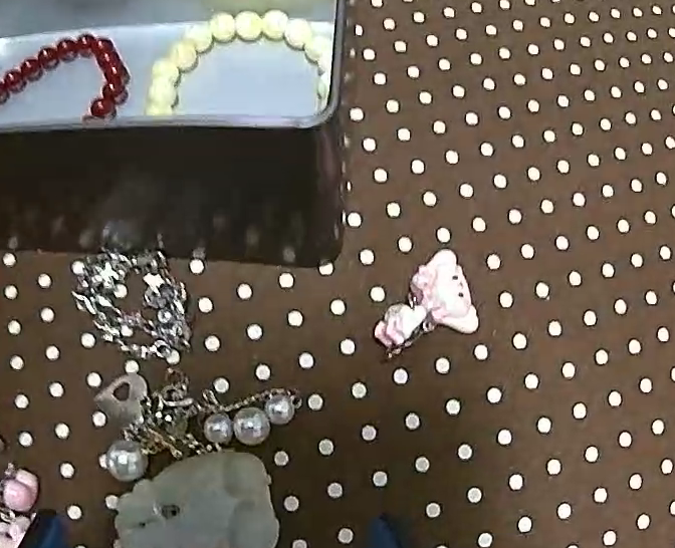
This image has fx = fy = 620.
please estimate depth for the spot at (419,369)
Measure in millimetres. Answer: 164 millimetres
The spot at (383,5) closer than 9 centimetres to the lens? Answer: no
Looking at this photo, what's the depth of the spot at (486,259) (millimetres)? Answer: 176 millimetres
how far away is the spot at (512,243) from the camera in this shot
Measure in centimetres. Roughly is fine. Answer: 18 centimetres
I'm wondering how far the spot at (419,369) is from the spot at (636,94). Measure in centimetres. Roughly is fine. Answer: 13 centimetres
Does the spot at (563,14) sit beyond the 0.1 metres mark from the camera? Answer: yes
